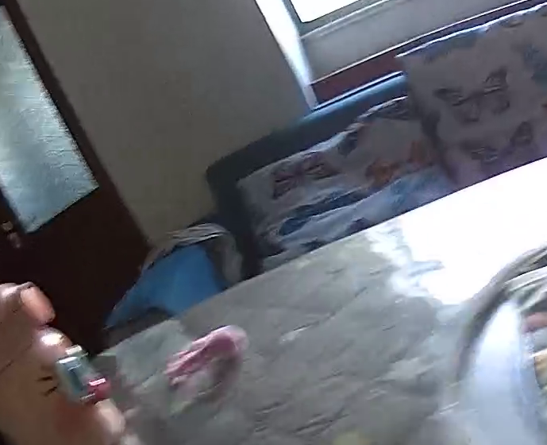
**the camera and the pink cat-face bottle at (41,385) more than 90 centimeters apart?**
no

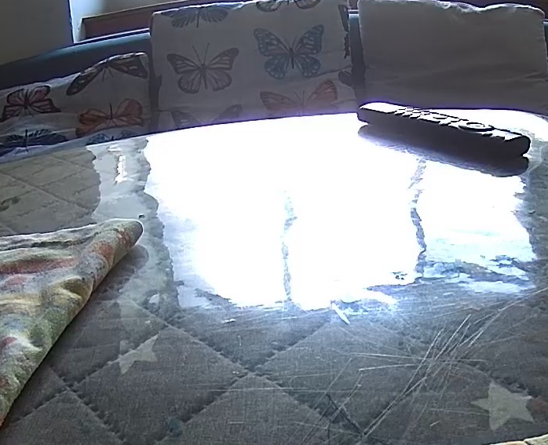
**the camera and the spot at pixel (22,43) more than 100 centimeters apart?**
yes

